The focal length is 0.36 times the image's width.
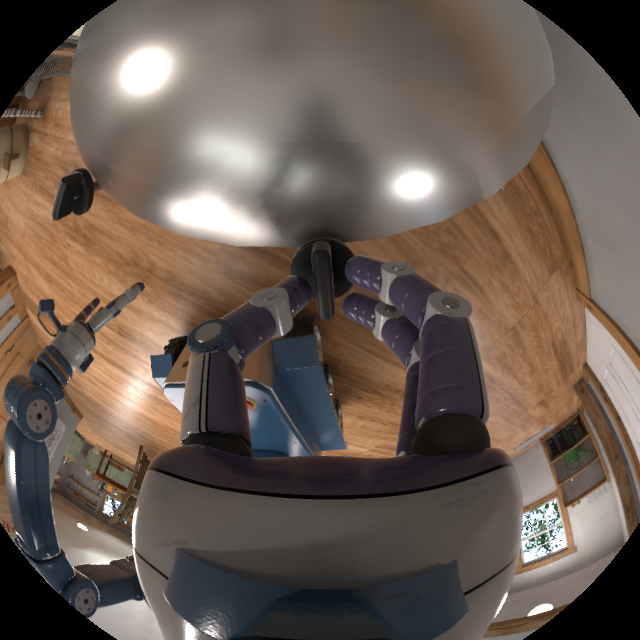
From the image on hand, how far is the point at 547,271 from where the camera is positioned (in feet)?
1.65

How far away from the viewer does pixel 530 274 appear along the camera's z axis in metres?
0.52

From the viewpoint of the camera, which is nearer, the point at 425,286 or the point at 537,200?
the point at 425,286

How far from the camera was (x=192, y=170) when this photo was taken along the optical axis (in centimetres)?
8.7

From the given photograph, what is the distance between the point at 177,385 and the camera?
0.45m

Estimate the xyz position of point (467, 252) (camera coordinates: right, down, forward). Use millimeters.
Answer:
(395, -181, 505)

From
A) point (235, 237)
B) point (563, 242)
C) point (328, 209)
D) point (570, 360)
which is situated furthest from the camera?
point (570, 360)

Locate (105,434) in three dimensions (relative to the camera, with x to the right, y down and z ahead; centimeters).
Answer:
(-329.1, 175.7, 206.5)

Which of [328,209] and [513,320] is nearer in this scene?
[328,209]

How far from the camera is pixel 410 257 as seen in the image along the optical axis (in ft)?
1.73

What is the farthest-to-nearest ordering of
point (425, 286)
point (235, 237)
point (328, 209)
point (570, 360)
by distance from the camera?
point (570, 360) > point (235, 237) > point (328, 209) > point (425, 286)

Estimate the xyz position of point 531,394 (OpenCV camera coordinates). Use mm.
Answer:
(1394, 491, 986)

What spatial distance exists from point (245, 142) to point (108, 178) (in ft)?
0.39

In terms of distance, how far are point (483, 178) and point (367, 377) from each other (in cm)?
77.4

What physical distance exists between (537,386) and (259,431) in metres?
1.59

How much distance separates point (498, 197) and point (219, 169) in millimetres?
645

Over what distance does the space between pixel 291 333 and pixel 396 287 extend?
1.507ft

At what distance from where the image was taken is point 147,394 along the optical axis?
1001 millimetres

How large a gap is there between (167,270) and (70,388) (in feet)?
7.93

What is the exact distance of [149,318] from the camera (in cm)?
66.3

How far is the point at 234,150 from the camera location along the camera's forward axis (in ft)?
0.27

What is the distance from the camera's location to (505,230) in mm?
451
